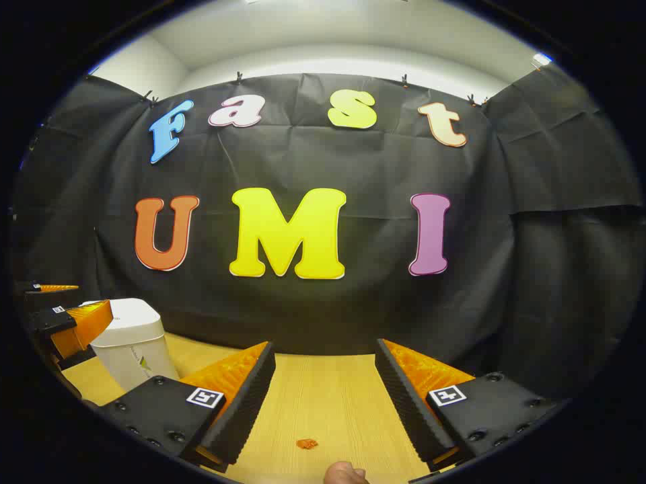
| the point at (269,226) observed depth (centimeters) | 63.0 |
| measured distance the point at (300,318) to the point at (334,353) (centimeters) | 20.6 |
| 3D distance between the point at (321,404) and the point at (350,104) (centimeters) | 122.2 |
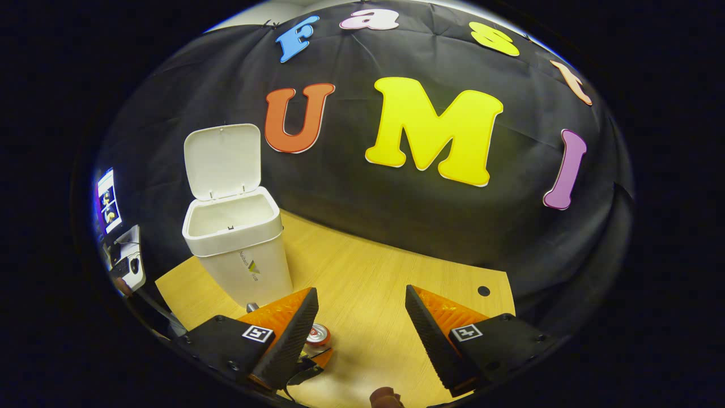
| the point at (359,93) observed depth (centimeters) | 43.1 |
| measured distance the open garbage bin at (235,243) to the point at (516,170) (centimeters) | 66.0 |
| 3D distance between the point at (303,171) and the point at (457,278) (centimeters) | 68.7 |
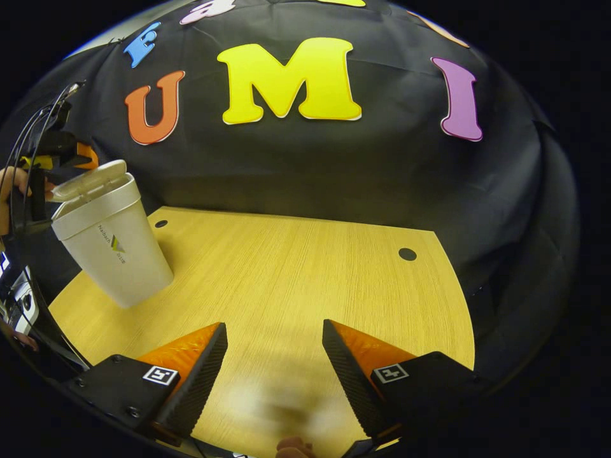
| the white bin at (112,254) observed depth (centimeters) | 24.9 |
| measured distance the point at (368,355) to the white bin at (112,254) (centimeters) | 42.5 |
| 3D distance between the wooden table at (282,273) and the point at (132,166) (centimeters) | 76.9 |
